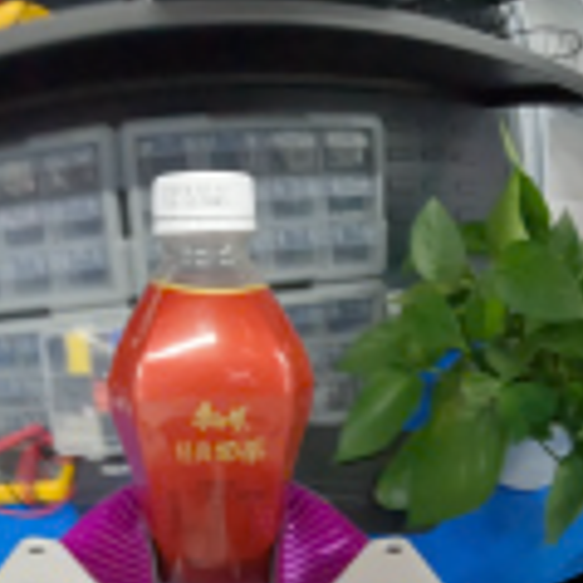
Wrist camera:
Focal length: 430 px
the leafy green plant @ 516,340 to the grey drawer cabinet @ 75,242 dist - 41.5 cm.
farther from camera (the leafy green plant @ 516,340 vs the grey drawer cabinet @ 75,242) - The grey drawer cabinet.
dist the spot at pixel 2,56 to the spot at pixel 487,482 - 43.6 cm.
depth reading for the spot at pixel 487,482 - 23.5 cm.
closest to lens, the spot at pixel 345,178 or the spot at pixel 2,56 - The spot at pixel 2,56.
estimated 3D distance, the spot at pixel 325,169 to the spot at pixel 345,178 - 2.5 cm.
